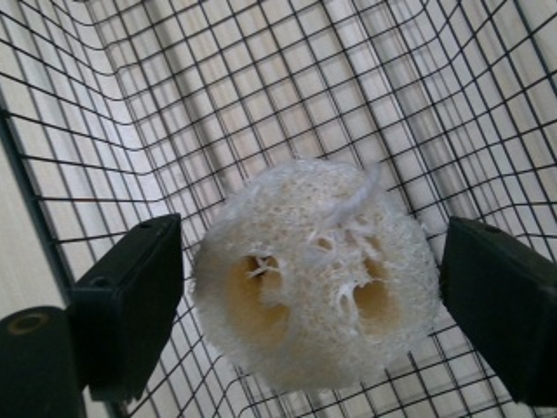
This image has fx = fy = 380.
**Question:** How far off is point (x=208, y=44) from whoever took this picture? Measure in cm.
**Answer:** 17.8 cm

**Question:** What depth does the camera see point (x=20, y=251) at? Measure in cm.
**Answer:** 19.1 cm

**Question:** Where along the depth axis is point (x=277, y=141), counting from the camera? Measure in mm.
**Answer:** 176 mm

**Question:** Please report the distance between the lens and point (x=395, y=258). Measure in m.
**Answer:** 0.077 m

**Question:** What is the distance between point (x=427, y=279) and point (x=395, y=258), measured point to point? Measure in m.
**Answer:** 0.009 m

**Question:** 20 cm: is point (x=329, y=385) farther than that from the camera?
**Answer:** no

